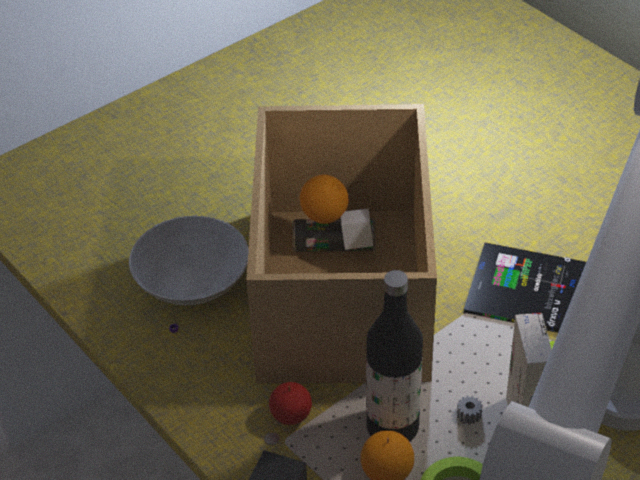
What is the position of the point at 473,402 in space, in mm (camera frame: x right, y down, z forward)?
(220, 233, 1917)

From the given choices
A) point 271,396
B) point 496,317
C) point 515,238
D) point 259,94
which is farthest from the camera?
point 259,94

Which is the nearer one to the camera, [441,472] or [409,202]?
[441,472]

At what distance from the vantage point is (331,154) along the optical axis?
84.74 inches

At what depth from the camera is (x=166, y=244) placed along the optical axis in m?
2.167

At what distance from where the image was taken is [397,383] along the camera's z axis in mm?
1795

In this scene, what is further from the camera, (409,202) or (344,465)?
(409,202)

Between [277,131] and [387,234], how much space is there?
0.832ft

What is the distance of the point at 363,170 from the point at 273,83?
40.6cm

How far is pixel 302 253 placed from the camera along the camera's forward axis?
2.170 meters

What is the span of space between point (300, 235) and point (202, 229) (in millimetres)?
165

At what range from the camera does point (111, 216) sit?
7.388 feet

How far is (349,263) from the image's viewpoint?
2151 millimetres

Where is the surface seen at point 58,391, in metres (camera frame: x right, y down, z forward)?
(-0.553, 0.321, 2.829)

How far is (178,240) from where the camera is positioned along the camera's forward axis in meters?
2.174

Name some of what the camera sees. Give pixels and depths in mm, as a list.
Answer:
- gear (469, 410): 1907 mm
- bottle (394, 364): 1768 mm

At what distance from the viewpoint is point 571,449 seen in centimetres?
134.0

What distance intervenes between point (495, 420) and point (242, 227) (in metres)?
0.563
